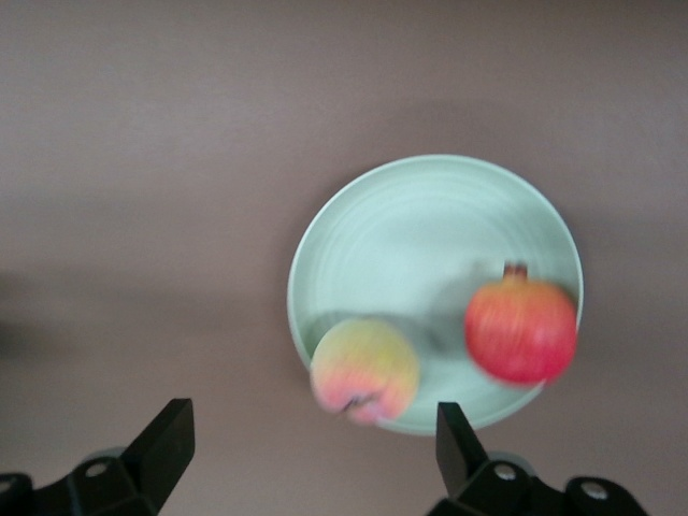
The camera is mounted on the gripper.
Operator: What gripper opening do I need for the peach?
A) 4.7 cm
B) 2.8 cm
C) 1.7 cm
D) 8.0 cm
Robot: D
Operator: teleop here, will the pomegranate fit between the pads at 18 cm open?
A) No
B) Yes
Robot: B
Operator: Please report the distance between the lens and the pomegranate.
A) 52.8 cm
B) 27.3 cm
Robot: B
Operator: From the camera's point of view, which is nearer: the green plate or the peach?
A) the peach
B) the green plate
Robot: A
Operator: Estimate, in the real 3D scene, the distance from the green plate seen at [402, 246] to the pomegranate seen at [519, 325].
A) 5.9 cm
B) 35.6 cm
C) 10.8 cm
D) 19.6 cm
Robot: C
